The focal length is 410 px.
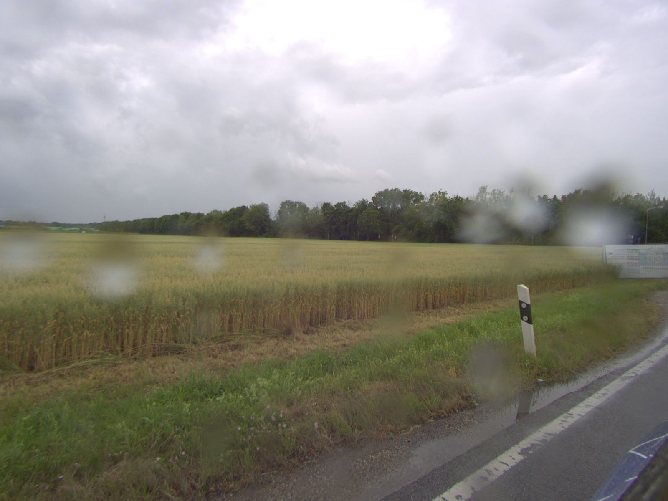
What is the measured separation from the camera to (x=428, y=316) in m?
10.1

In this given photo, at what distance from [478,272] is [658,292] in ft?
24.1

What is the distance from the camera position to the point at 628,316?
842cm

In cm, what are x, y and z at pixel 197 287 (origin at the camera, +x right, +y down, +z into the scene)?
(-251, 64, 746)

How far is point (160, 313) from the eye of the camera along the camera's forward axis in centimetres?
637

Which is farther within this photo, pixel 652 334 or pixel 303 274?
pixel 303 274

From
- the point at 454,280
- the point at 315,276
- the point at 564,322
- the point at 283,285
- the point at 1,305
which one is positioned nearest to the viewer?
the point at 1,305

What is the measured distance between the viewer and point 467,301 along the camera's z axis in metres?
12.8

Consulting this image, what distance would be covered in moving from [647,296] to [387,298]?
9363 mm

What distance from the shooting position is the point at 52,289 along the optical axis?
260 inches

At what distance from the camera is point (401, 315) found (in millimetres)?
9917

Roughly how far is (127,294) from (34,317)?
51.2 inches

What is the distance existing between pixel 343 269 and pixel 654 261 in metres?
20.2

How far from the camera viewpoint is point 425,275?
1144cm

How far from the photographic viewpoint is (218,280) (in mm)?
8409

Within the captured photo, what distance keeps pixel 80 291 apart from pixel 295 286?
13.3 ft

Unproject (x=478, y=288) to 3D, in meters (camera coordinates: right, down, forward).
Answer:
(4.52, 1.16, 13.35)

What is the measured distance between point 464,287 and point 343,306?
16.8ft

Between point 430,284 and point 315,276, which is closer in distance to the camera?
point 315,276

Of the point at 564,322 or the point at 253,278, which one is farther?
the point at 253,278

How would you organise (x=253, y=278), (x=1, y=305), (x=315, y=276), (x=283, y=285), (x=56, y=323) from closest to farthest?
1. (x=1, y=305)
2. (x=56, y=323)
3. (x=283, y=285)
4. (x=253, y=278)
5. (x=315, y=276)

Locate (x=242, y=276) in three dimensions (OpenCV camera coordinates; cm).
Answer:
(-210, 57, 941)

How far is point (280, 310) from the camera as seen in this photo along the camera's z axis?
826cm
